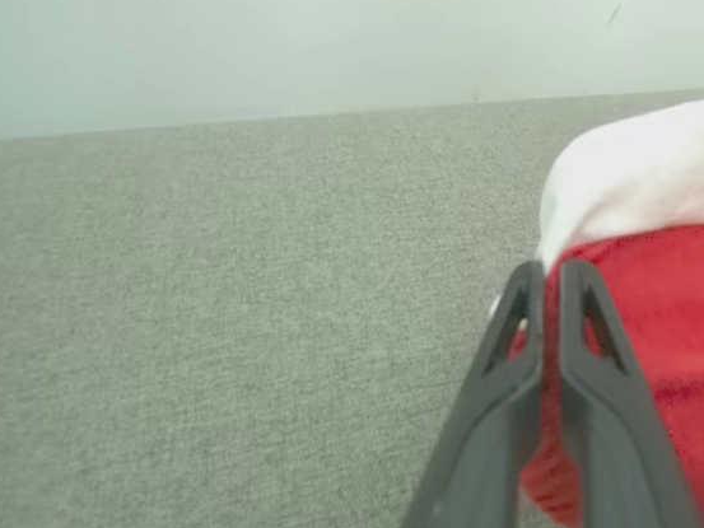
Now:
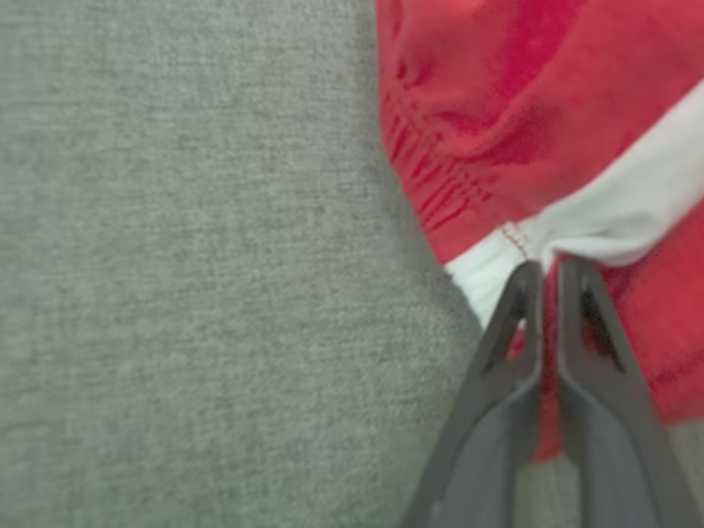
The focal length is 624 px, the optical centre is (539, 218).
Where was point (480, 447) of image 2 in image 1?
on the gripper
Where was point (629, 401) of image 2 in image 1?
on the gripper
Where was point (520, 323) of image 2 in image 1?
on the gripper
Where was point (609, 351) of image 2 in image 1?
on the gripper
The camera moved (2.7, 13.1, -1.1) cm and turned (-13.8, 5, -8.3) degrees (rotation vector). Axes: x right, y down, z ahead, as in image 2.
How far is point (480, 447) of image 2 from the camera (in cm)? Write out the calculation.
In image 1: it moves with the camera, so can't triangulate
Depth ≈ 6.9 cm
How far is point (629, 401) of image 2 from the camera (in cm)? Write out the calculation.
In image 1: it moves with the camera, so can't triangulate
Depth ≈ 7.4 cm
